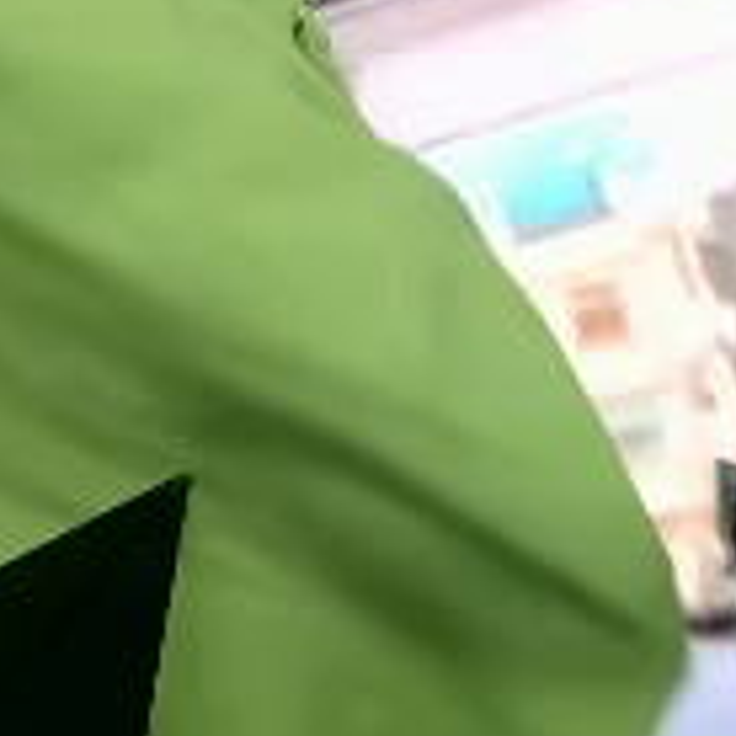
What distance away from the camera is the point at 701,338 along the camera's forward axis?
215mm

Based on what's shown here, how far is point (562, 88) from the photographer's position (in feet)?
0.71

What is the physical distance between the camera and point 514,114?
220mm

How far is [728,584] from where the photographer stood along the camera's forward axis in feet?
0.71

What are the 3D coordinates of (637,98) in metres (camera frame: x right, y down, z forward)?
(0.046, -0.046, 0.214)

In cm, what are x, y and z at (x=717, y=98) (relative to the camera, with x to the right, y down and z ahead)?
(5.8, -4.5, 21.1)

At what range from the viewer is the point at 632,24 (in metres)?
0.21

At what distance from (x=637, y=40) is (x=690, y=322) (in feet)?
0.16

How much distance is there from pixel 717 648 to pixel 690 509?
0.02 metres

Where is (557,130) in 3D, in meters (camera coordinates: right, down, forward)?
(0.032, -0.041, 0.218)

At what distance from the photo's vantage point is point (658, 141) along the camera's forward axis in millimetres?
214

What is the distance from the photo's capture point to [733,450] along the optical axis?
215mm

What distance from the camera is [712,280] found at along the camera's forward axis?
21.4cm

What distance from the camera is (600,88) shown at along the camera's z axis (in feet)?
0.71
